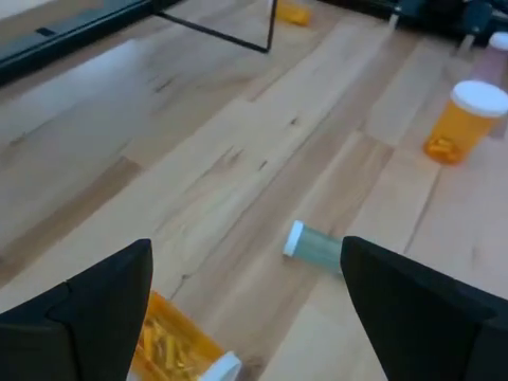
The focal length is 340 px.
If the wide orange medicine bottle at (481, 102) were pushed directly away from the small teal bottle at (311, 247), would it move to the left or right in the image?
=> Right.
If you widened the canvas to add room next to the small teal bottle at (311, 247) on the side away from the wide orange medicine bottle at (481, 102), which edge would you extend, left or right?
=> Left.
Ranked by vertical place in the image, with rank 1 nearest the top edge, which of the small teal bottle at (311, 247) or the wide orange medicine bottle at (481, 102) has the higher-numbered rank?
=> The small teal bottle.
